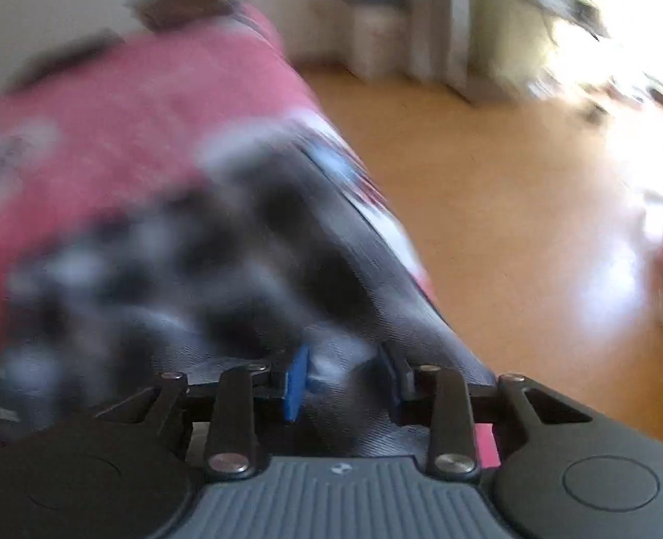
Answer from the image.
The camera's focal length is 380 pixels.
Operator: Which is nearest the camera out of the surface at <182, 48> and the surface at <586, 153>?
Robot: Going with the surface at <182, 48>.
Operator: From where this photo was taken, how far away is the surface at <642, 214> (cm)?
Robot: Looks like 102.8 centimeters.
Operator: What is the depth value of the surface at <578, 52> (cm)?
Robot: I'd estimate 153.7 centimeters.
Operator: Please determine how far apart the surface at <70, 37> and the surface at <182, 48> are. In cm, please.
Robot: Just about 127.1 centimeters.
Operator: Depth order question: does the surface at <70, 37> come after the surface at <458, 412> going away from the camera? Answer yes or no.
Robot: Yes.
